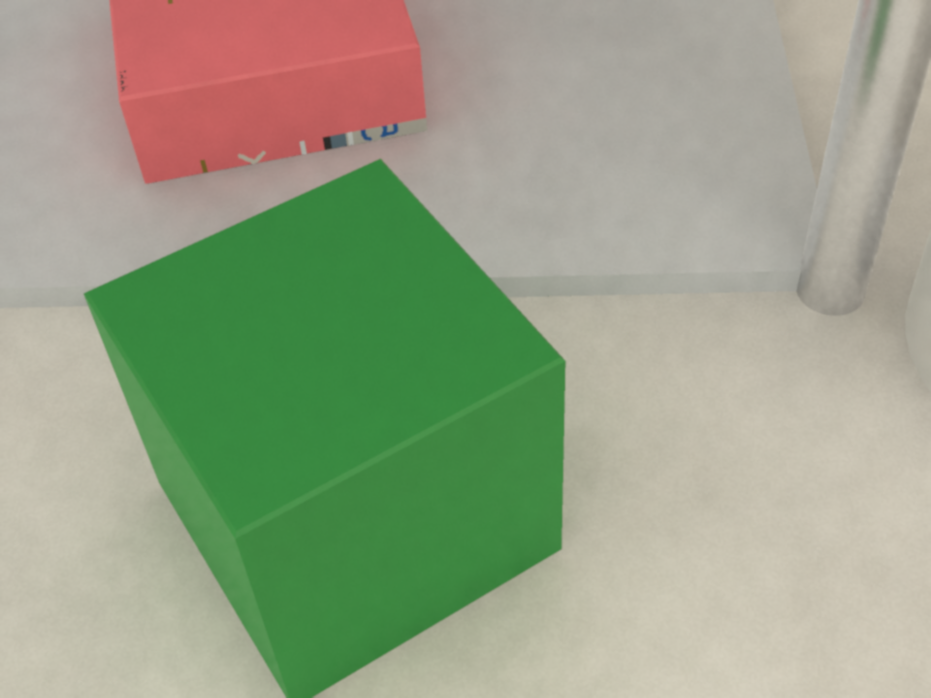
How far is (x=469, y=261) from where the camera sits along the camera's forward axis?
23.8 centimetres

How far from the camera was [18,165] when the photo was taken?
0.345m

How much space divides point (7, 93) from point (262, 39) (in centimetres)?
8.5

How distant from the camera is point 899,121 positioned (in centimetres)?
26.4

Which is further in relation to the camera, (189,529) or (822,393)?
(822,393)

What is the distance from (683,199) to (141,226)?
0.136m

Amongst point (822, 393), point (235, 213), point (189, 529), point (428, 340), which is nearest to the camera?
point (428, 340)

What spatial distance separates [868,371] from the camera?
0.297m

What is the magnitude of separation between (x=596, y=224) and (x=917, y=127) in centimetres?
9.7

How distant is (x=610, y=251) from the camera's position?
0.315m

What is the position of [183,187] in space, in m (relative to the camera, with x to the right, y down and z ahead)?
(-0.072, -0.041, 0.337)

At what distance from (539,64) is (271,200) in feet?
0.283

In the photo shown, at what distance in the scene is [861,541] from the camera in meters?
0.269

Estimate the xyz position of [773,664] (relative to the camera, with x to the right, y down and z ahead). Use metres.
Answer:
(0.059, 0.061, 0.253)

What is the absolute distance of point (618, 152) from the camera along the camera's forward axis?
338 mm

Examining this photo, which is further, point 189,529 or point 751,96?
point 751,96

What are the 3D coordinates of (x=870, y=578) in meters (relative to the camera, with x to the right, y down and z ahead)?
(0.081, 0.046, 0.264)

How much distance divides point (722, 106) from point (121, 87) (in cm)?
15.5

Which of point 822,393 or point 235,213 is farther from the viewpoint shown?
point 235,213

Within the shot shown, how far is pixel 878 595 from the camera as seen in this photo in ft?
0.857

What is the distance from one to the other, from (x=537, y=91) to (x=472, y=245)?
0.197 feet

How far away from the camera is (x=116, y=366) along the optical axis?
0.247m

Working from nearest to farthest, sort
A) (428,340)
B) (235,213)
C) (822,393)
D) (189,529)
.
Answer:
(428,340) → (189,529) → (822,393) → (235,213)
